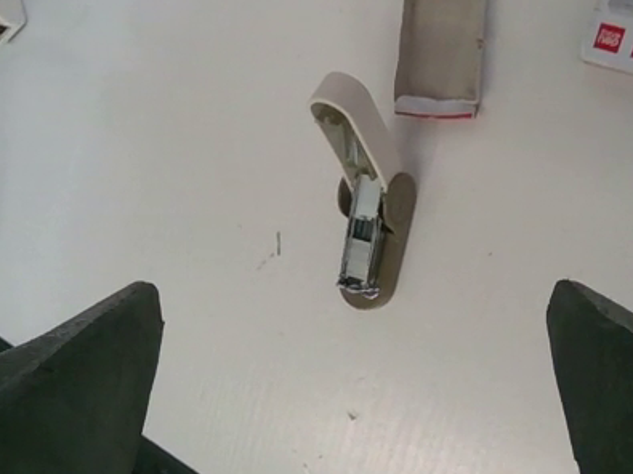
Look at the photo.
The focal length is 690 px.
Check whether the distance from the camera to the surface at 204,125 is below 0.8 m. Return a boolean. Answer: true
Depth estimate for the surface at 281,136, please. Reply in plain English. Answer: The distance from the camera to the surface at 281,136 comes out to 0.365 m.
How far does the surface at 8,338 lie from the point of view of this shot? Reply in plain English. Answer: The camera sees the surface at 8,338 at a depth of 0.489 m.
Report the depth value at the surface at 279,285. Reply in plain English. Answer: The camera is separated from the surface at 279,285 by 0.359 m.
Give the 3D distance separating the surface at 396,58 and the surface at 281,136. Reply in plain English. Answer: In the real scene, the surface at 396,58 and the surface at 281,136 are separated by 0.075 m, point to point.
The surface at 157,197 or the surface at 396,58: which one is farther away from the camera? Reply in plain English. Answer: Given the surface at 157,197 and the surface at 396,58, the farther one from the lens is the surface at 157,197.
